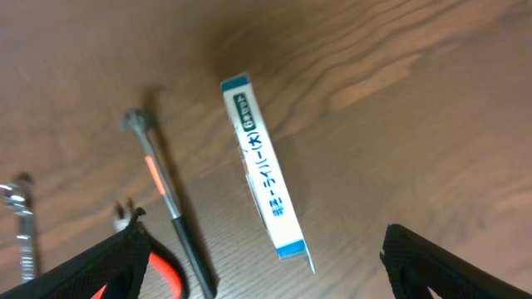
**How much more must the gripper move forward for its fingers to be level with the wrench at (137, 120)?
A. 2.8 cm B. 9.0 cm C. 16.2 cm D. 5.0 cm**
C. 16.2 cm

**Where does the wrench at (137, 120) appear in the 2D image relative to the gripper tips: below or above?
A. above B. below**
A. above

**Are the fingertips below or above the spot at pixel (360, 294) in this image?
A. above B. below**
A. above

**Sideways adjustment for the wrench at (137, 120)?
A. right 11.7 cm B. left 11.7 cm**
B. left 11.7 cm

